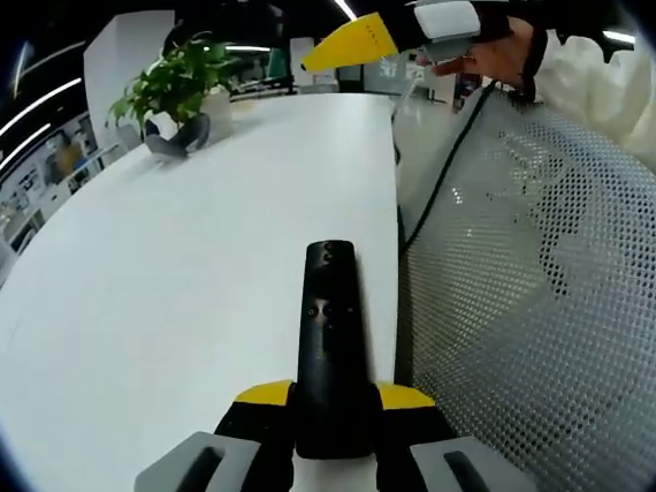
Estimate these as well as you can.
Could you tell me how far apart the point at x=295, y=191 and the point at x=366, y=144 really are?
approximately 21.4 centimeters

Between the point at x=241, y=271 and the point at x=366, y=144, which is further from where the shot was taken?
the point at x=366, y=144

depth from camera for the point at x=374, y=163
approximately 34.8 centimeters

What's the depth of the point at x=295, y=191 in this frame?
approximately 28.4 centimeters

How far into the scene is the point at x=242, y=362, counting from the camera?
approximately 13.1 centimeters

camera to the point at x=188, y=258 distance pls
approximately 20.5 centimeters

